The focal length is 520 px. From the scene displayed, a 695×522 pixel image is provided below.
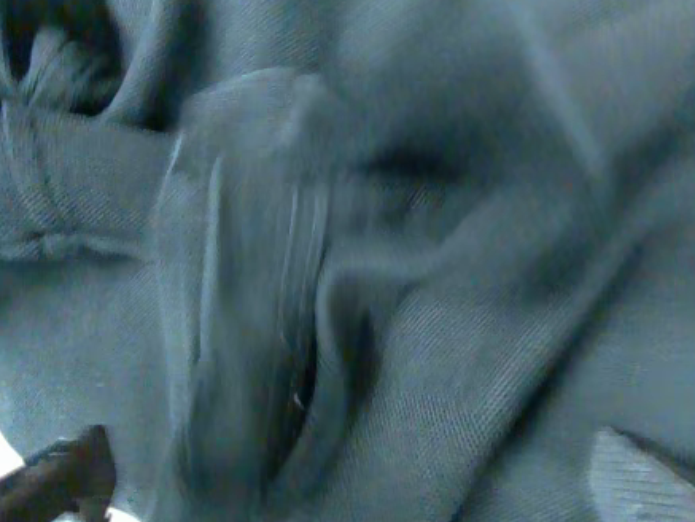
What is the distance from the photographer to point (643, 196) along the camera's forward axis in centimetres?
10.3

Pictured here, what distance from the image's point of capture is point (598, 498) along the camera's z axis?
89 mm

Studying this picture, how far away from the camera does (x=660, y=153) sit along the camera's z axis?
102 mm

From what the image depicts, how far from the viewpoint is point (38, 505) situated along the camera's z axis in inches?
2.84

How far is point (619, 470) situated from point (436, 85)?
0.083 meters

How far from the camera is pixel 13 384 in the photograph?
15.1 cm

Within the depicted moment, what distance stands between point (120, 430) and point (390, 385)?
86mm

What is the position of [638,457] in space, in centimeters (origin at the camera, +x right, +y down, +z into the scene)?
(4.6, 3.1, 7.8)

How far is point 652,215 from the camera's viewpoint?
0.337 feet

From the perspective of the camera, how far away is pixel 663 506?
7.2 centimetres

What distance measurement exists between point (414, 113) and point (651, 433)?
0.080m

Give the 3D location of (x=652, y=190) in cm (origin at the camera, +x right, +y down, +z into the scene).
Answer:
(6.2, -1.4, 10.3)

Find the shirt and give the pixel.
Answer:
(528,218)

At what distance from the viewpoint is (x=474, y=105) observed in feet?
0.364
